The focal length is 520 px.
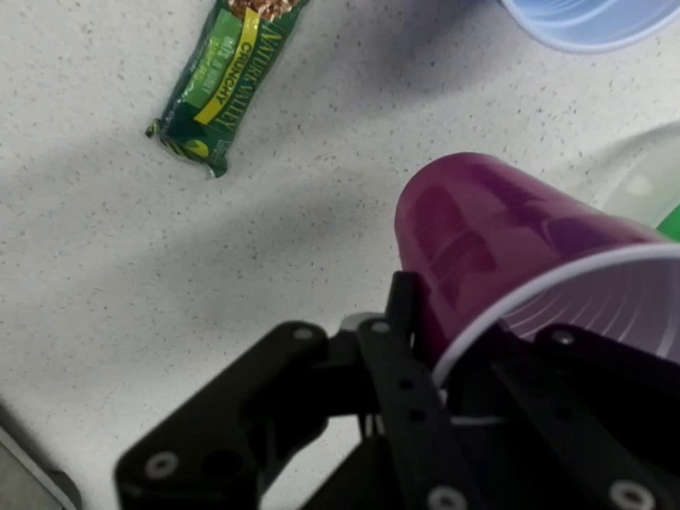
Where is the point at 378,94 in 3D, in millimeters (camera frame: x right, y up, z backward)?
(23, 96, -311)

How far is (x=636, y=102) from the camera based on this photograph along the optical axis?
0.33 metres

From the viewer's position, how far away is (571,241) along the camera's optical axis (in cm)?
11.9

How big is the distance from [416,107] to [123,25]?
173 mm

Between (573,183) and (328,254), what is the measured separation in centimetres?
17.2

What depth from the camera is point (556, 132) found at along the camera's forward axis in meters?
0.34

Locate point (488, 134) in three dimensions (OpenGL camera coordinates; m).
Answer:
(0.093, 0.076, -0.333)

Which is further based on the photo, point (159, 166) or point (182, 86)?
point (159, 166)

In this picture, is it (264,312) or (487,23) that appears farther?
(264,312)

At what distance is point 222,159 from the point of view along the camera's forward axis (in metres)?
0.30

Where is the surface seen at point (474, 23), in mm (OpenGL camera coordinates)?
(76, 131, -298)

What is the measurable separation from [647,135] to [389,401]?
0.33 metres

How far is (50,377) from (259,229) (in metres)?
0.21

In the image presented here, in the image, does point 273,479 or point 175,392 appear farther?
point 175,392

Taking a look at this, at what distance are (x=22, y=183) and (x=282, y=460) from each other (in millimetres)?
284

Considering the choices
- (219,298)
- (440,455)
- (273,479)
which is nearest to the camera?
(440,455)

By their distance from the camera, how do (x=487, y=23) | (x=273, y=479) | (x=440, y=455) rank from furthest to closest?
(x=487, y=23), (x=273, y=479), (x=440, y=455)

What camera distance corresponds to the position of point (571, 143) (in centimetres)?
34.3

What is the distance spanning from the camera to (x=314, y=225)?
1.153 feet

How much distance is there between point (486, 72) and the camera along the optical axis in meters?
0.31

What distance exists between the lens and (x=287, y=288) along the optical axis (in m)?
0.38

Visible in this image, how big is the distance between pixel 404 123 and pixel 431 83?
0.03 m

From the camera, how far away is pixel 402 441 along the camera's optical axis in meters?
0.09
